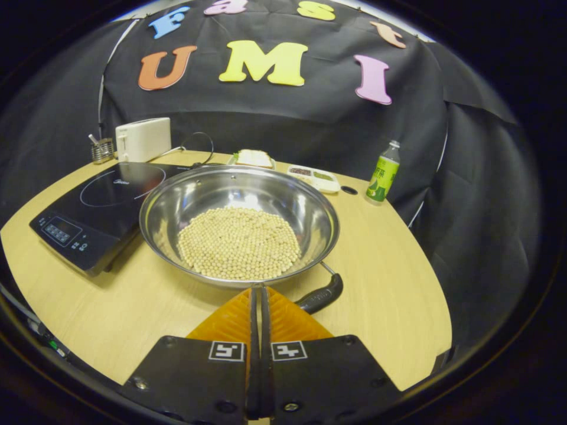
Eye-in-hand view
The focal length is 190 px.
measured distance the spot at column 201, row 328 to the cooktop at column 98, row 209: 297 millimetres.
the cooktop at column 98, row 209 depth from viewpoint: 201 millimetres.
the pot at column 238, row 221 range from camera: 308 millimetres.
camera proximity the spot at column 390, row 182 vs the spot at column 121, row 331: The spot at column 121, row 331.
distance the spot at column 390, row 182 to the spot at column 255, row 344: 536 millimetres.
